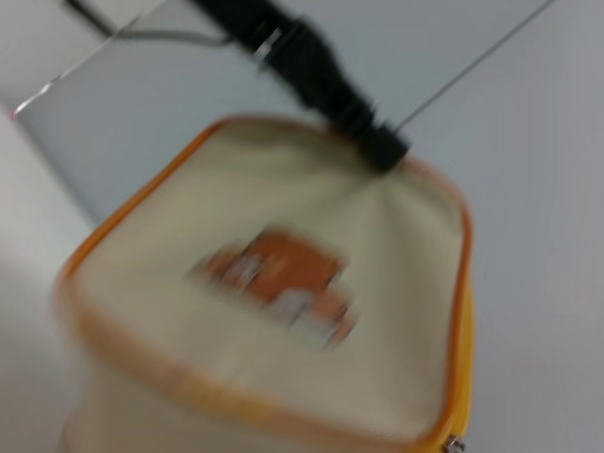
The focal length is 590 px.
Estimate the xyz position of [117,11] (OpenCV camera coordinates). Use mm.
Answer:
(-244, -286, 801)

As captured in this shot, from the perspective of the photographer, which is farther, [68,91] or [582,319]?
[68,91]

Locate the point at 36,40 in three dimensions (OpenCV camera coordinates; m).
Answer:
(-0.332, -0.233, 0.760)

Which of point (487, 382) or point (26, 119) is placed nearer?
point (487, 382)

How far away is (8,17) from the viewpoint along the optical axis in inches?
28.19

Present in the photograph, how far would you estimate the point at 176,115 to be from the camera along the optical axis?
2.482 ft

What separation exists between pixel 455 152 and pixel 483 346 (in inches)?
8.34

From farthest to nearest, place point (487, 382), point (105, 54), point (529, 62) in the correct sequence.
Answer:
point (105, 54) > point (529, 62) > point (487, 382)

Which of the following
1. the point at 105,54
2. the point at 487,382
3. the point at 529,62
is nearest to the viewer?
the point at 487,382

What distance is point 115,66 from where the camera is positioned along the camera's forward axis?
0.811m

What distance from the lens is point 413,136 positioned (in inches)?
26.32

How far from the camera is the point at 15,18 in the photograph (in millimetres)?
722

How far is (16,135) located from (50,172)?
0.073 metres

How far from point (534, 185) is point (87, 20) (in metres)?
0.588

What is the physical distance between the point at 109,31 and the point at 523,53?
20.95 inches

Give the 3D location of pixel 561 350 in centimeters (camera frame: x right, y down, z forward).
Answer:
(23.8, 11.4, 55.0)

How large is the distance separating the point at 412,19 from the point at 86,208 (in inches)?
18.12

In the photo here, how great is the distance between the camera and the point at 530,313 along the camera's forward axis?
568 mm

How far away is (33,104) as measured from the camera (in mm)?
813

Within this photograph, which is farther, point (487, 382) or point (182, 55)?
point (182, 55)

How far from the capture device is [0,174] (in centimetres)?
59.3

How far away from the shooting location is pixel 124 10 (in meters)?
0.806

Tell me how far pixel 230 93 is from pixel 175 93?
7.4 centimetres
